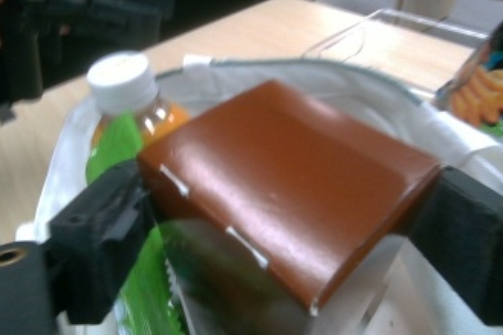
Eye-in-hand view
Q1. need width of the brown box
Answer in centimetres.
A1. About 5.0 centimetres, judging by the image.

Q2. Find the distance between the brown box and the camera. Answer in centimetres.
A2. 6.9 centimetres or so.

